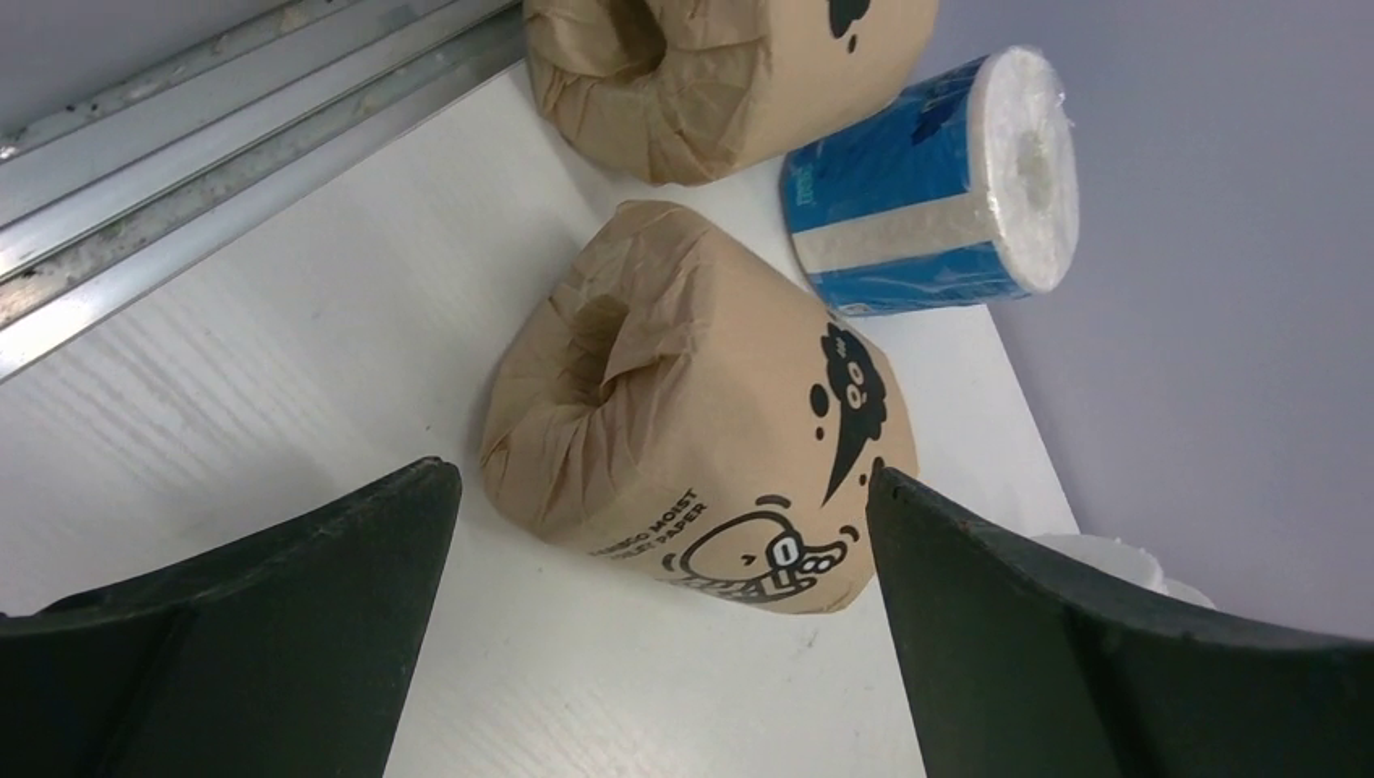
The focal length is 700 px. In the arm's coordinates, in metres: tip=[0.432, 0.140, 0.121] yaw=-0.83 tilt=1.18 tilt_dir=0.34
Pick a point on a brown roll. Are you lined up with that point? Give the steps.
Brown roll: pixel (689, 88)
Spot straight below the gripper: (439, 480)
Error right in the image: about 0.041 m
Error up in the image: about 0.121 m
Image right, in the arm's axes = (cos(yaw), sin(yaw)) = (cos(-0.83), sin(-0.83)) = (0.675, -0.738)
Image up, in the arm's axes = (-sin(yaw), cos(yaw)) = (0.738, 0.675)
Move = error right * image right + error up * image up = 0.041 * (0.675, -0.738) + 0.121 * (0.738, 0.675) = (0.117, 0.051) m
New position = tip + move = (0.432, 0.140) + (0.117, 0.051) = (0.549, 0.191) m
Distance to move = sqrt(0.117^2 + 0.051^2) = 0.128 m
Lined up (within 0.02 m)? 0.128 >= 0.02, so no
